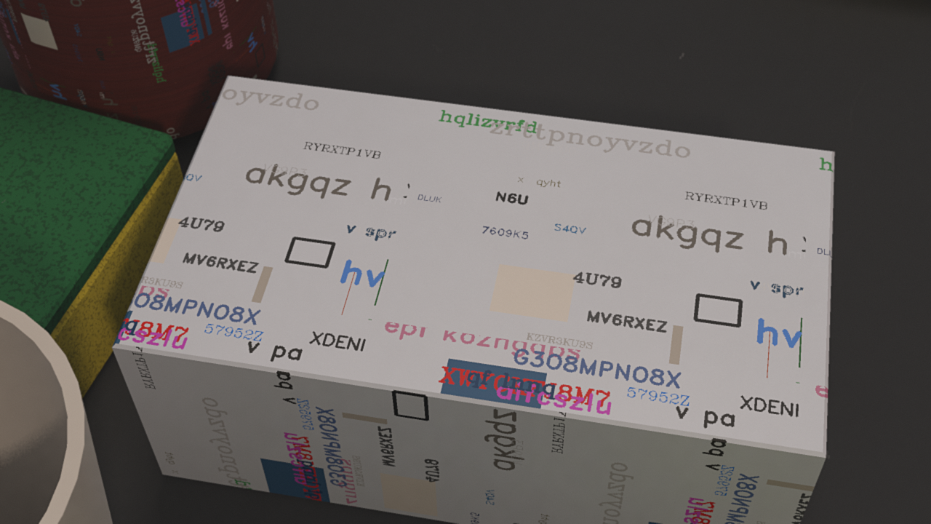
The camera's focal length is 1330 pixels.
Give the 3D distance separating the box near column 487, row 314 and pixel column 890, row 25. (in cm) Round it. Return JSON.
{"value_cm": 23}
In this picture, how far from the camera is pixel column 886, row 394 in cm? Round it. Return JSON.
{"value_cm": 37}
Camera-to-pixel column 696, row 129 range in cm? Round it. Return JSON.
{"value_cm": 43}
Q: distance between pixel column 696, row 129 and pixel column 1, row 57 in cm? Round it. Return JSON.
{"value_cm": 24}
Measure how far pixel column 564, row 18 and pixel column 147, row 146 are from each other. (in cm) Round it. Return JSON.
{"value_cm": 16}
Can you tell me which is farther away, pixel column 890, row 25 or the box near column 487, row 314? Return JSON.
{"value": "pixel column 890, row 25"}
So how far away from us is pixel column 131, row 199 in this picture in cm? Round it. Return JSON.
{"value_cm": 37}
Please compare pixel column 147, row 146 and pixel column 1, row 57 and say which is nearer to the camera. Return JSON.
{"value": "pixel column 147, row 146"}
